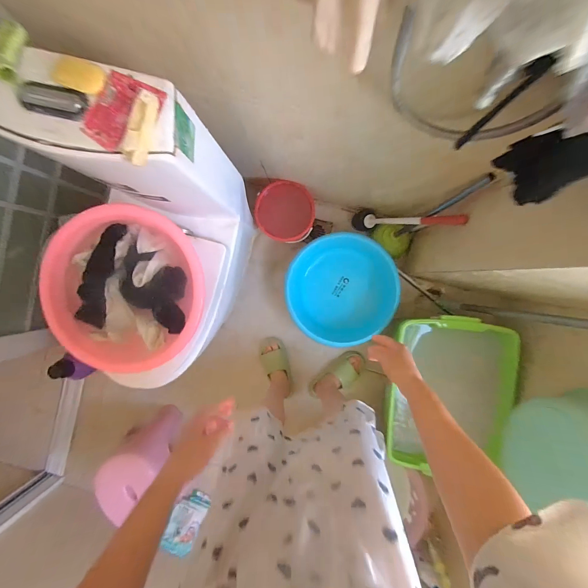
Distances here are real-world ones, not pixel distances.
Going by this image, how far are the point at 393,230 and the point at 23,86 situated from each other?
1.060 metres

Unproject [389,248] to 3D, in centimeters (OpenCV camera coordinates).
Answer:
(39.4, -18.8, 114.7)

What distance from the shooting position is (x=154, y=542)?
348 mm

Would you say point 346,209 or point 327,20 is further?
point 346,209

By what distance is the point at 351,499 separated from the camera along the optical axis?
0.525 m

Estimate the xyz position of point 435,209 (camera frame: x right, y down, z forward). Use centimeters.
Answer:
(41.4, -24.6, 81.8)

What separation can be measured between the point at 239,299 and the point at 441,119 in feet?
3.493

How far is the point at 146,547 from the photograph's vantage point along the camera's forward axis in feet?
1.114

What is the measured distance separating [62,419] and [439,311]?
1.953m

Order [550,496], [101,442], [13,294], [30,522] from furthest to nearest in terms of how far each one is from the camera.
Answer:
[101,442]
[30,522]
[13,294]
[550,496]

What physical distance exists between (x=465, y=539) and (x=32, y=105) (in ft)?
2.700

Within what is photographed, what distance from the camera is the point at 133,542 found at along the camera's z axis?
13.15 inches

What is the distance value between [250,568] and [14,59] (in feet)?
2.345

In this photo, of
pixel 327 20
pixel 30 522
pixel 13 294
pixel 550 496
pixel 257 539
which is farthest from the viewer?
pixel 30 522

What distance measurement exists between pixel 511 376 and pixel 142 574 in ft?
3.642

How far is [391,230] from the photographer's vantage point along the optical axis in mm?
1113

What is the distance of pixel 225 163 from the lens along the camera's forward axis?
652 mm

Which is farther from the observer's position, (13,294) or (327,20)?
(13,294)

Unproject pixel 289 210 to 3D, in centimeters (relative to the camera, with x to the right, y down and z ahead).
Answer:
(-1.6, -31.3, 104.9)

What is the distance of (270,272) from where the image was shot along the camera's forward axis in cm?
131.6

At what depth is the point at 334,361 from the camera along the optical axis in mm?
1237

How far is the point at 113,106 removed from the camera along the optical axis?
0.397 m

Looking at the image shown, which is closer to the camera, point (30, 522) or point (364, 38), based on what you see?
point (364, 38)
